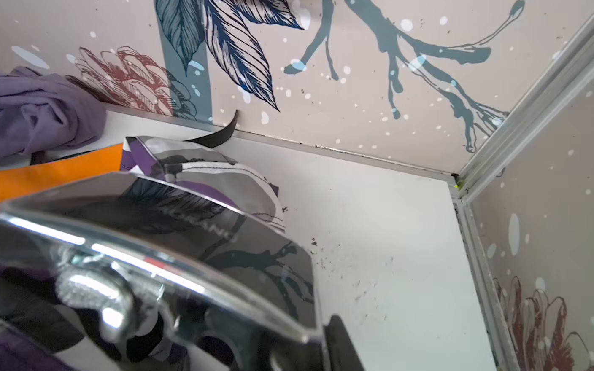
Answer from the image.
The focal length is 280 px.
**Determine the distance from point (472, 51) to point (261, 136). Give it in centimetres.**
41.0 centimetres

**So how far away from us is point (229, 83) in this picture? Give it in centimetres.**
54.7 centimetres

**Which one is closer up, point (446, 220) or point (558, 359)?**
Point (558, 359)

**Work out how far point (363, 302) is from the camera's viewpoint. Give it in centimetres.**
42.9 centimetres

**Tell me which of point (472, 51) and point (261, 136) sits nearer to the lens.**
Point (472, 51)

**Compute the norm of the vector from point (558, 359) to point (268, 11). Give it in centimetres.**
62.0 centimetres

